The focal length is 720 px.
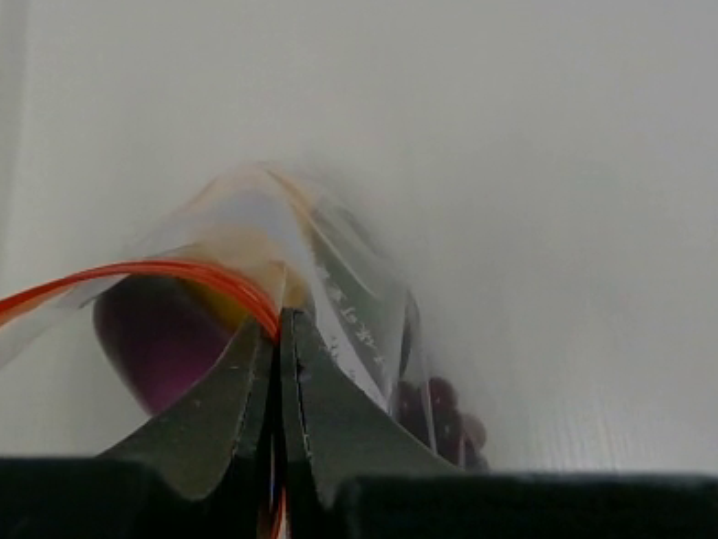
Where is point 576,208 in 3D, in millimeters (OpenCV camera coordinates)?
(118, -34, 404)

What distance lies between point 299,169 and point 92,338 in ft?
0.509

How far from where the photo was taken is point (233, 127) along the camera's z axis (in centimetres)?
43.5

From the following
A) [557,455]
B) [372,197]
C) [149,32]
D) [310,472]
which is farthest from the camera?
[149,32]

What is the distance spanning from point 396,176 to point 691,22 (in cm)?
19.8

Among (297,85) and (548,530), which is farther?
(297,85)

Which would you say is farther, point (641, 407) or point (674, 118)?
point (674, 118)

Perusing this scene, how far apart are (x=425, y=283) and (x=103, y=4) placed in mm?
292

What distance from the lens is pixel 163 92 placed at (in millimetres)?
446

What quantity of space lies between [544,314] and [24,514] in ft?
1.230

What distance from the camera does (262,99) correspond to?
1.439 ft

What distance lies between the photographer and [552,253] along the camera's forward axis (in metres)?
0.398

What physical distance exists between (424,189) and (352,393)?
0.321 metres

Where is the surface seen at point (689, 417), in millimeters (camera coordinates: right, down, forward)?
(161, 72, 370)

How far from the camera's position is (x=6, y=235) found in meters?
0.426

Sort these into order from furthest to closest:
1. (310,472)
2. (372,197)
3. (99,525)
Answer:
1. (372,197)
2. (310,472)
3. (99,525)

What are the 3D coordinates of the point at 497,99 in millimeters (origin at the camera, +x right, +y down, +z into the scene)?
(81, -100, 426)

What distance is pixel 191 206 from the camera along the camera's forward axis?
0.416 metres

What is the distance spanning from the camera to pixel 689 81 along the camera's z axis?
16.55 inches

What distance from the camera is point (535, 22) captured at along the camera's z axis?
0.439 metres

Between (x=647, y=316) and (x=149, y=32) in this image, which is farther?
(x=149, y=32)

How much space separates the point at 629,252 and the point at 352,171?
0.157 meters

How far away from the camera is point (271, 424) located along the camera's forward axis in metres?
0.097
